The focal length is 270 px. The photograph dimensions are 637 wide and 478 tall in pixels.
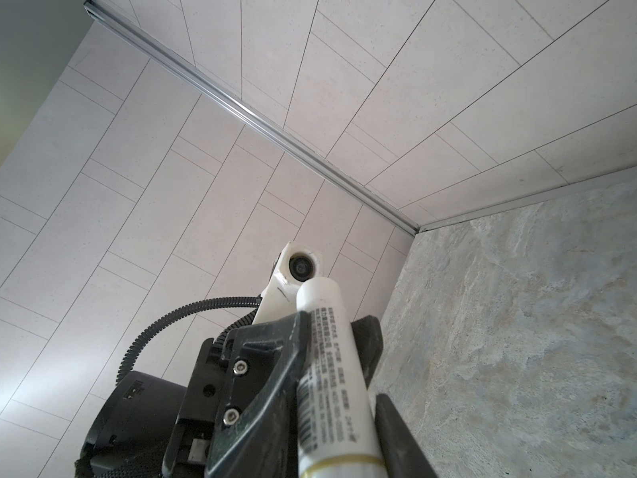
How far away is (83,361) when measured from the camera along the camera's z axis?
599mm

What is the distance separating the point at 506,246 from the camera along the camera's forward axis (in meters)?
0.460

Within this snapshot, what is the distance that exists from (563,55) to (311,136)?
489 millimetres

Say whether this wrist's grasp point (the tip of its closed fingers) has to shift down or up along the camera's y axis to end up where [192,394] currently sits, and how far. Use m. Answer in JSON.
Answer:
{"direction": "down", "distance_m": 0.018}

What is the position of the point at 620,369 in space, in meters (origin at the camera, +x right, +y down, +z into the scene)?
(0.309, 0.124, 0.257)

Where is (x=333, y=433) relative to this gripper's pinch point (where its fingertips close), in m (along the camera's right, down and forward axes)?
(0.003, -0.006, -0.019)

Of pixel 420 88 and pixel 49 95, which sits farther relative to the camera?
pixel 49 95

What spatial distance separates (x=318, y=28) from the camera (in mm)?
445

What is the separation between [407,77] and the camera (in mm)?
434

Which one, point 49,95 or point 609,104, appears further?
point 49,95

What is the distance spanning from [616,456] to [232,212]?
2.435ft

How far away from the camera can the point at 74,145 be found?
0.653 metres

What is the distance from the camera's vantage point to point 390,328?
0.646 m

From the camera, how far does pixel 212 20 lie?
0.546 metres

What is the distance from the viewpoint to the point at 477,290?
469 mm

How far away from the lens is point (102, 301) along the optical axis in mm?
624

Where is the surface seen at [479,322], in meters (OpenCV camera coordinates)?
(0.269, 0.131, 0.431)

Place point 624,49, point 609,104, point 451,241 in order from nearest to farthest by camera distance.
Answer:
1. point 624,49
2. point 609,104
3. point 451,241

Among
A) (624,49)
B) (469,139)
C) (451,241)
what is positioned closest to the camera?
(624,49)

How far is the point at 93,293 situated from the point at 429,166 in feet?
2.617

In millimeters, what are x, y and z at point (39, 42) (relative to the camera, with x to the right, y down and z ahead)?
(-590, -390, 616)

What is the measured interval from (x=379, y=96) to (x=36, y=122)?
75.9cm

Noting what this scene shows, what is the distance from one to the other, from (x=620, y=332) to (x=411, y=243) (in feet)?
1.848

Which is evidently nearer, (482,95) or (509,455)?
(509,455)

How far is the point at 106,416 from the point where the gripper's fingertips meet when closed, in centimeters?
17.4

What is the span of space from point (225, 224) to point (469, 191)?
0.587m

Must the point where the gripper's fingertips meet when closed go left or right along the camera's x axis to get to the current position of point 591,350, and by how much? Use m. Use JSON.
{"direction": "right", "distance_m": 0.306}
